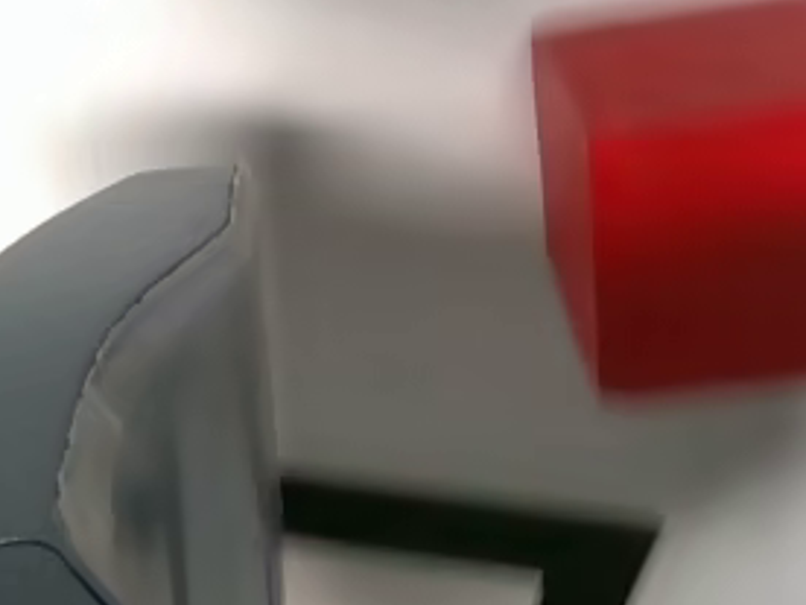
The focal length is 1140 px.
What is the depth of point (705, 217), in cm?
13.7
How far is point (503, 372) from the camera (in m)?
0.196
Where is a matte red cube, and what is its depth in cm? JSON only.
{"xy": [740, 147], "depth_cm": 13.2}
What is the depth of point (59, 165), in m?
0.179
